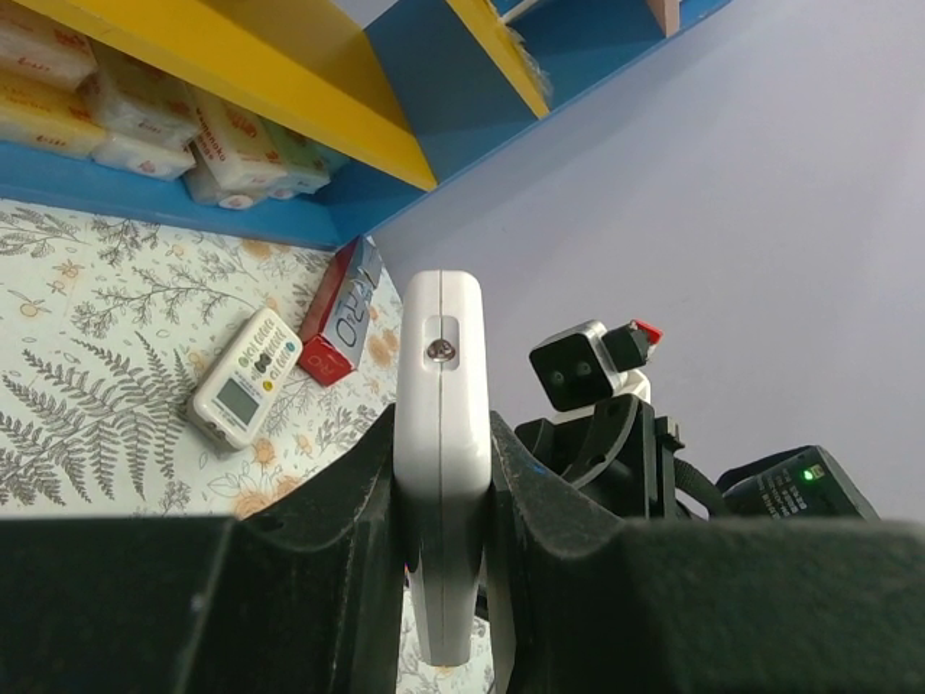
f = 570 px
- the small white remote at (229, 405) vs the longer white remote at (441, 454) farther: the small white remote
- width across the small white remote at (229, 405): 0.048 m
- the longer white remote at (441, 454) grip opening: 0.016 m
